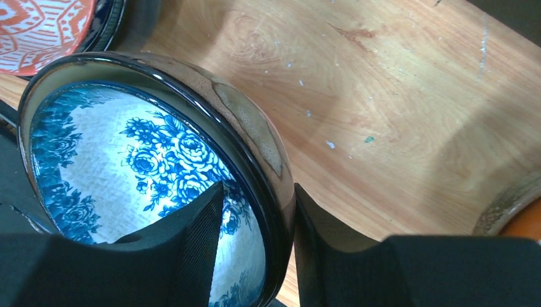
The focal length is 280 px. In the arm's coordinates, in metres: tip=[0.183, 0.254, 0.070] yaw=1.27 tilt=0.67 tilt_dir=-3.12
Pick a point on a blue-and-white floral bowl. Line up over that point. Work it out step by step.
Blue-and-white floral bowl: pixel (140, 129)
Where the gripper would land: (257, 187)
Gap right in the picture ≈ -0.057 m
Gap up in the picture ≈ 0.032 m
Picture right, in the arm's axes = (cos(yaw), sin(yaw)) = (cos(1.27), sin(1.27)) = (0.296, 0.955)
Picture up, in the arm's axes = (-sin(yaw), cos(yaw)) = (-0.955, 0.296)
Move = gap right · picture right + gap up · picture up = -0.057 · (0.296, 0.955) + 0.032 · (-0.955, 0.296) = (-0.047, -0.045) m
New position = tip + move = (0.183, 0.254) + (-0.047, -0.045) = (0.136, 0.209) m
Distance to move = √((-0.047)² + (-0.045)²) = 0.065 m
Lined up already (within 0.02 m)? 0.065 ≥ 0.02, so no
